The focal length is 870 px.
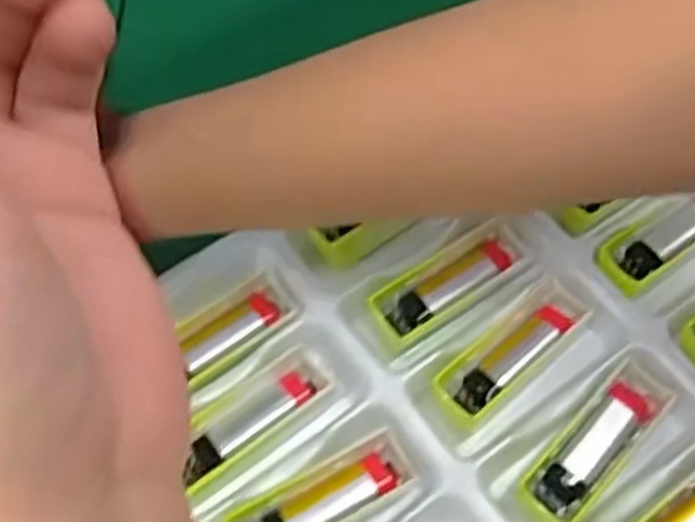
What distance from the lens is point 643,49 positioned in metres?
0.288

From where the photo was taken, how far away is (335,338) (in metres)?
0.399

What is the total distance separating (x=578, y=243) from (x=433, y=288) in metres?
0.074

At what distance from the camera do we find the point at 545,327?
1.298ft

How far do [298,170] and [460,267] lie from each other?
122 mm

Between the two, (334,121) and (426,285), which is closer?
(334,121)

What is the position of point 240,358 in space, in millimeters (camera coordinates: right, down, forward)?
(-48, 44, 394)

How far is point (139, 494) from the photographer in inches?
6.75

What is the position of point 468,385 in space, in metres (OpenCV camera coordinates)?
(0.055, 0.056, 0.389)

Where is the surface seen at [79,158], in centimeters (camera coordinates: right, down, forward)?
(-6.2, -2.4, 20.5)

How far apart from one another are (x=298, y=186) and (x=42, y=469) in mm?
191

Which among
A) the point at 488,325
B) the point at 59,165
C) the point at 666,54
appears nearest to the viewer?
the point at 59,165

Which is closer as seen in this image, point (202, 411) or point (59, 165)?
point (59, 165)

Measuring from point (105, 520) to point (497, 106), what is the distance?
0.202 metres

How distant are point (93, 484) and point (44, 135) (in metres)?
0.086

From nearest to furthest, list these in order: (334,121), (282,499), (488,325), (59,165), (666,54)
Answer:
(59,165) → (666,54) → (334,121) → (282,499) → (488,325)

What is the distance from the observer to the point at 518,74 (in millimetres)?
299

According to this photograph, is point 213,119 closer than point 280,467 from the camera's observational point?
Yes

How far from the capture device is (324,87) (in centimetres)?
33.0

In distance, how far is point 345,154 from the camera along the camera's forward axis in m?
0.320

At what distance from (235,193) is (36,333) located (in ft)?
0.602

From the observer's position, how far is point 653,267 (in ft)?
1.335

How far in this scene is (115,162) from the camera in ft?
1.047
